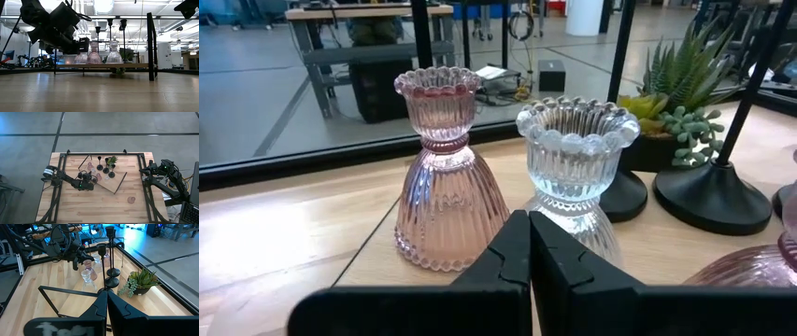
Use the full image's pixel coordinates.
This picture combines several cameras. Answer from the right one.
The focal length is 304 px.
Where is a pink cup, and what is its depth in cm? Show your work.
Location: (446, 188)
Endpoints: (451, 67), (451, 271)
Size in the image = 271 - 67 = 204 px
Real size ≈ 10.4 cm
Distance from the camera = focal length * real size / size in the image = 304 * 10.4 / 204 = 15.5 cm
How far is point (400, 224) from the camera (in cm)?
17.2
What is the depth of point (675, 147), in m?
0.27
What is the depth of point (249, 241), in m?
0.24
